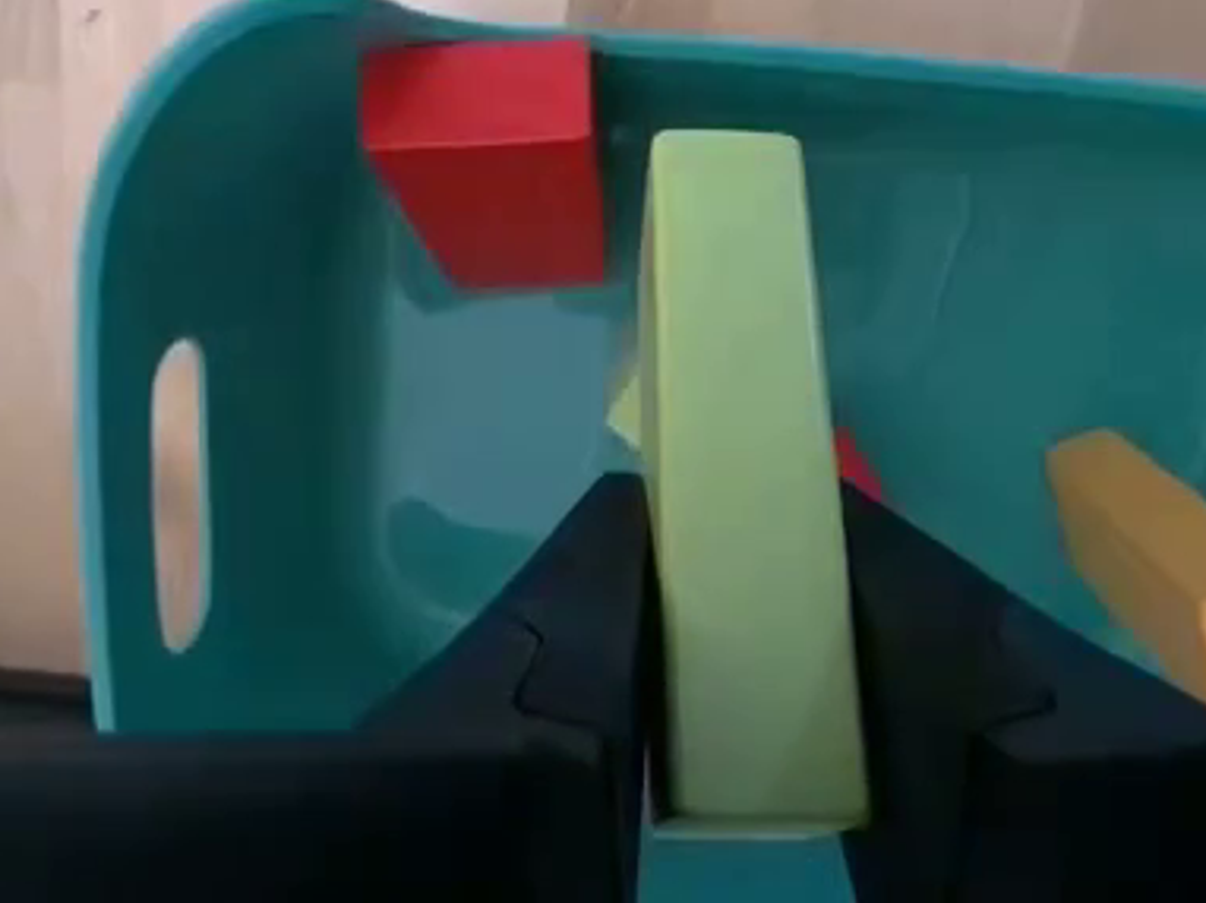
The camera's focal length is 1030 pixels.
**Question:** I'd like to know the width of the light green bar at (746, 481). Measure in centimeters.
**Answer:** 1.6

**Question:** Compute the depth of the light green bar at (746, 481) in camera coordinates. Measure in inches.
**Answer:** 3.3

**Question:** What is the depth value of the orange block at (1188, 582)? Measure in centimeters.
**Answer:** 15.3

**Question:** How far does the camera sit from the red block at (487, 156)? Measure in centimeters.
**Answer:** 13.6

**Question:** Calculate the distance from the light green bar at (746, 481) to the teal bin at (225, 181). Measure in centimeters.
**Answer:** 9.0

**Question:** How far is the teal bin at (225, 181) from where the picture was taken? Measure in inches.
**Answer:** 5.5

